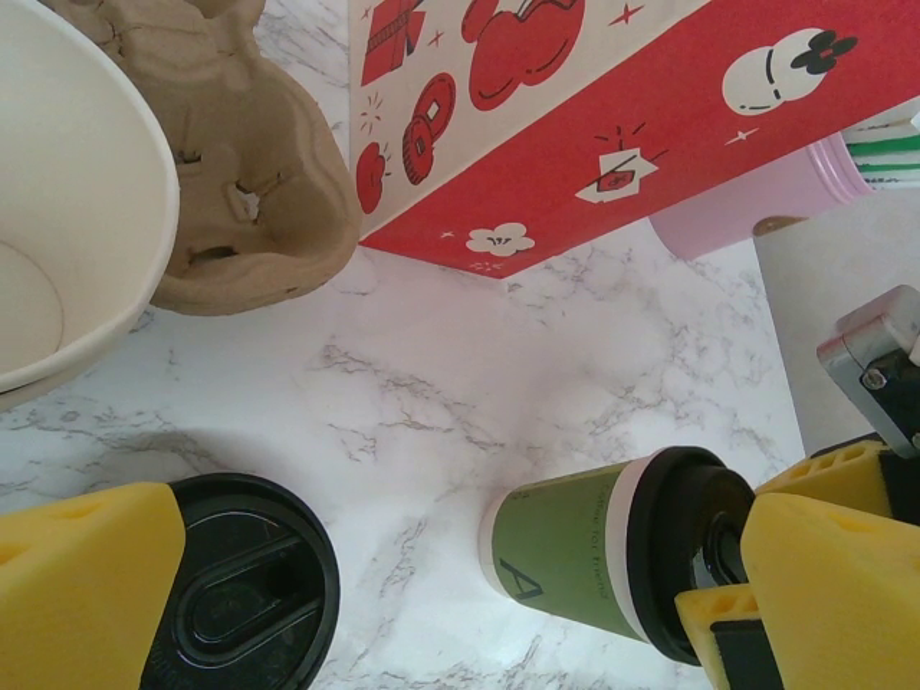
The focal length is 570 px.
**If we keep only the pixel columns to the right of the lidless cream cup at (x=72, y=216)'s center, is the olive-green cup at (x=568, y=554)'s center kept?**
Yes

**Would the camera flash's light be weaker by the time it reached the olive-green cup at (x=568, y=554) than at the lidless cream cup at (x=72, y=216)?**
Yes

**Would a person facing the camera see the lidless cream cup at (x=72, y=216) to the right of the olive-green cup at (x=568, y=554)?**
Yes

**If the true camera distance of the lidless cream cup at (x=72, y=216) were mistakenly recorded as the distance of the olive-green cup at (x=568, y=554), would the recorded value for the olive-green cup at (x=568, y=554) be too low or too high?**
Too low

